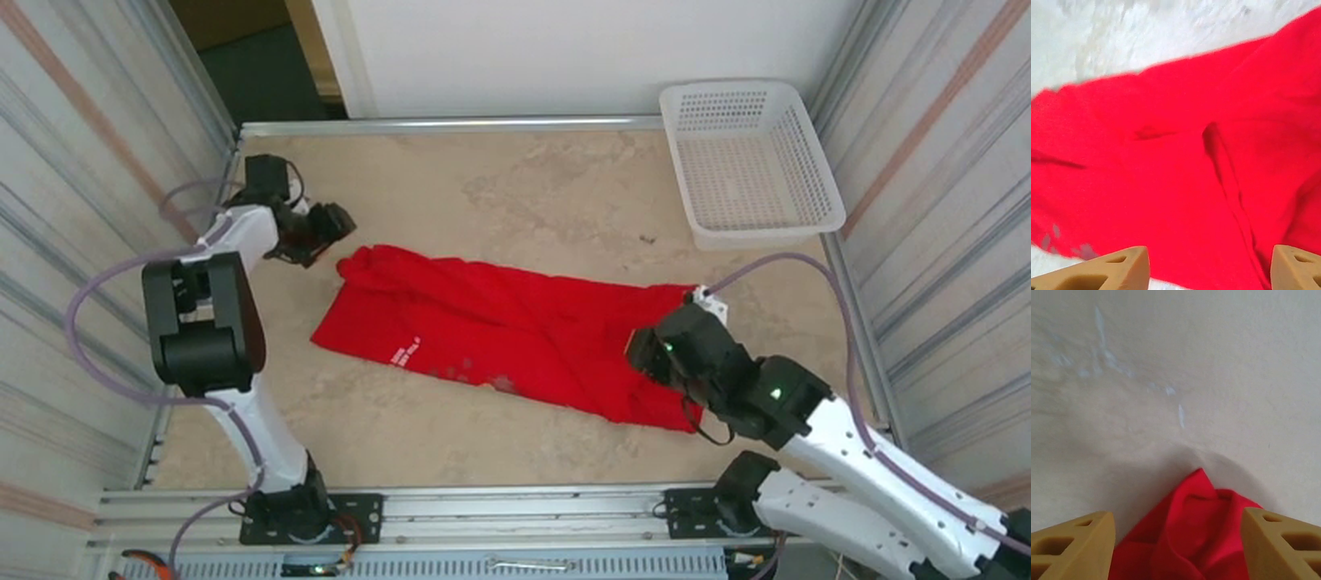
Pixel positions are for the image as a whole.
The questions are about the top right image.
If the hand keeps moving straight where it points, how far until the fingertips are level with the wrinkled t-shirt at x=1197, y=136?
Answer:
17.0 cm.
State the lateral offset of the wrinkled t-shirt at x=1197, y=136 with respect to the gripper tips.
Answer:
Approximately 1.3 cm left.
